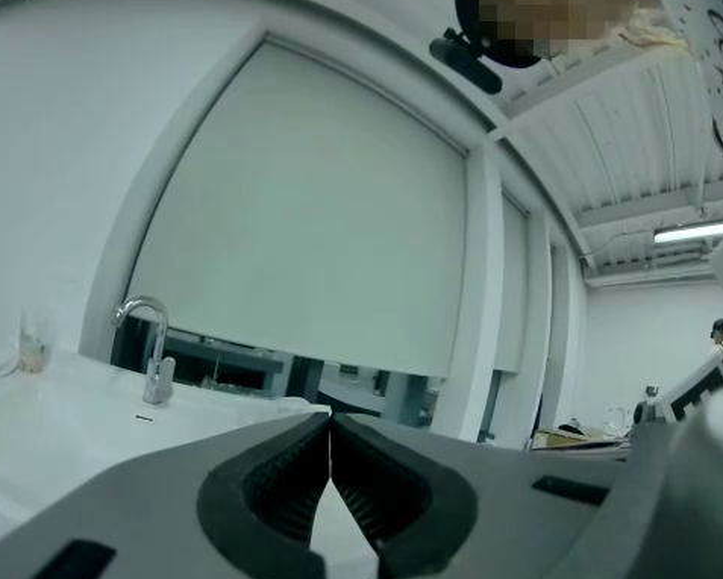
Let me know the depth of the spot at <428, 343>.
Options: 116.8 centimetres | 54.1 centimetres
116.8 centimetres
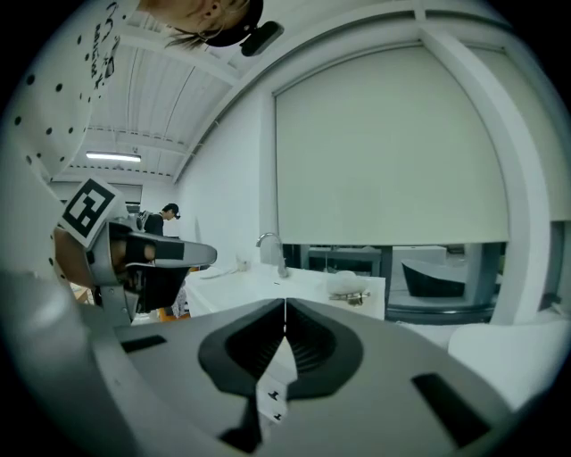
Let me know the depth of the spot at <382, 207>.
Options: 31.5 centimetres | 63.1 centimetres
63.1 centimetres
